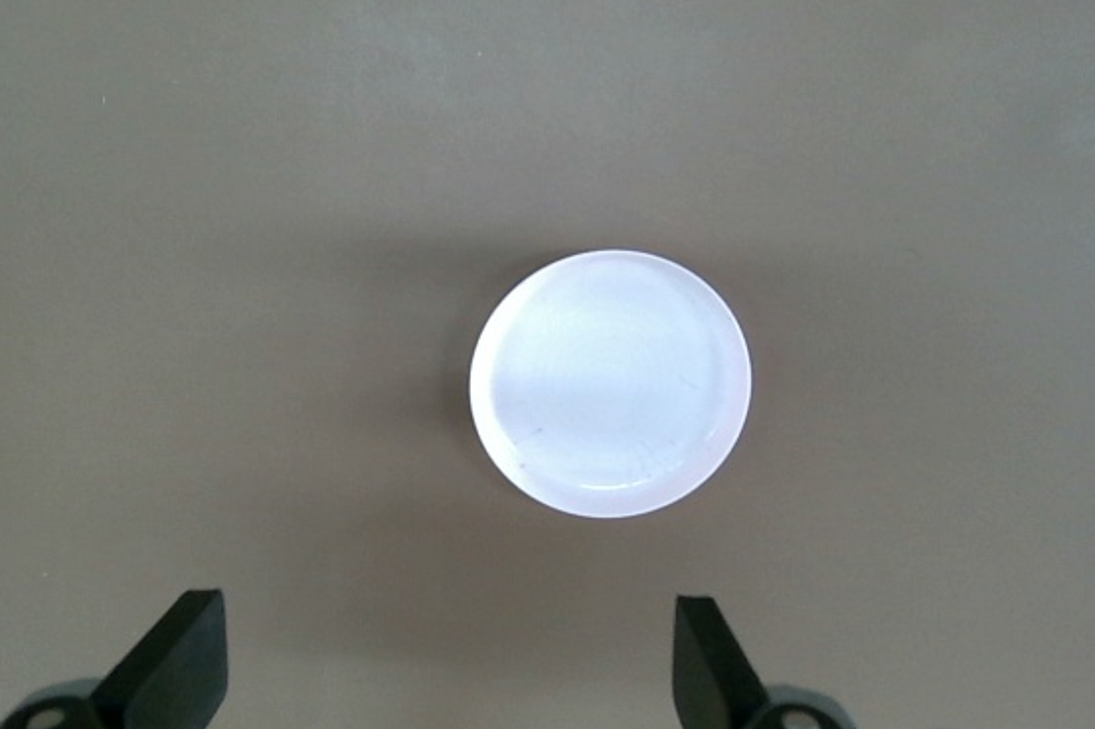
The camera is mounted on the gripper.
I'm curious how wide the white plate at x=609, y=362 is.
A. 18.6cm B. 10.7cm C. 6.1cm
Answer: A
